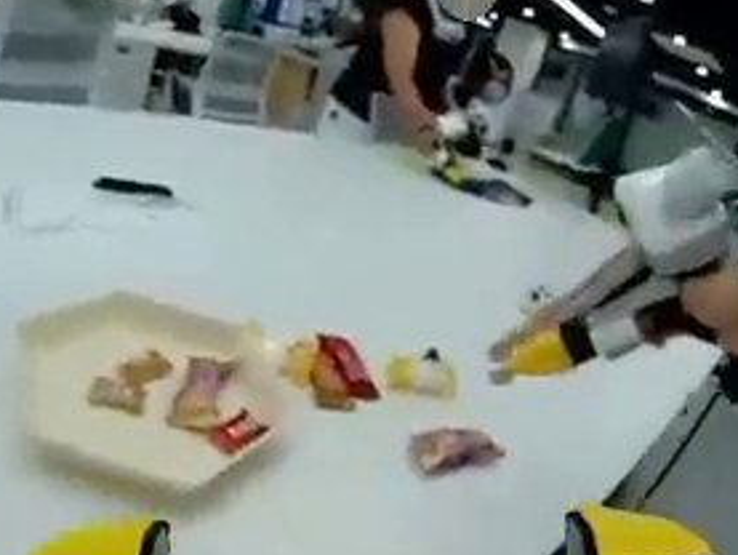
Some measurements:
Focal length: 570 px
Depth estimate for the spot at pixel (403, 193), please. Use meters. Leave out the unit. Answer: 1.28
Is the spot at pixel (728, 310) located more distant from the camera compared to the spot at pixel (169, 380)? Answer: No.
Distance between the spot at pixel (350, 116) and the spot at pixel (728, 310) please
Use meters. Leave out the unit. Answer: 1.66
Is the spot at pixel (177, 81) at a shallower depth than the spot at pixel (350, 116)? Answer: No.
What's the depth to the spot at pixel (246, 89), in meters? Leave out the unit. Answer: 3.15
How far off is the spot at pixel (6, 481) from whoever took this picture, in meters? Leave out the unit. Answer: 0.28
